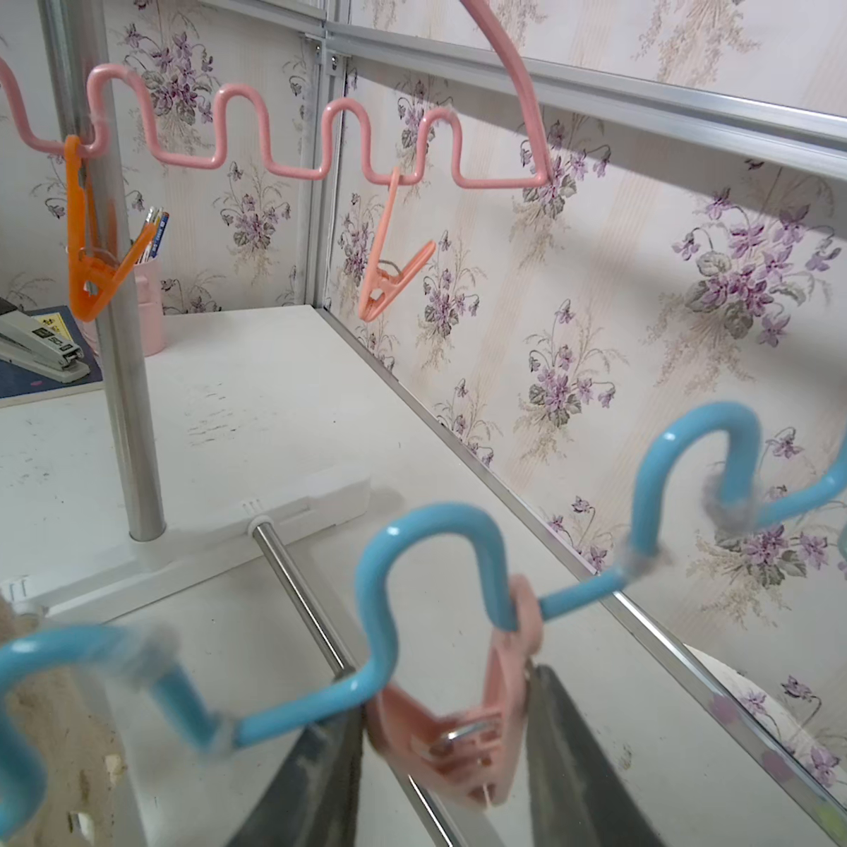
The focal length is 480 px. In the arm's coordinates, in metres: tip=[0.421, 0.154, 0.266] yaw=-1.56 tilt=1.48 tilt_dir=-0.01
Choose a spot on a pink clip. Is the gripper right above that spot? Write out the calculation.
Pink clip: at (459, 733)
Going straight down, the gripper lands at: (425, 728)
Error right in the picture ≈ 0.008 m
Error up in the picture ≈ 0.001 m
Picture right, in the arm's axes = (cos(yaw), sin(yaw)) = (cos(-1.56), sin(-1.56)) = (0.011, -1.000)
Picture up, in the arm's axes = (-sin(yaw), cos(yaw)) = (1.000, 0.011)
Move = error right × picture right + error up × picture up = 0.008 × (0.011, -1.000) + 0.001 × (1.000, 0.011) = (0.001, -0.008) m
Goal = tip + move = (0.421, 0.154) + (0.001, -0.008) = (0.422, 0.146) m
Length of the move = √(0.001² + (-0.008)²) = 0.008 m
Lined up (within 0.02 m)? 0.008 < 0.02, so yes
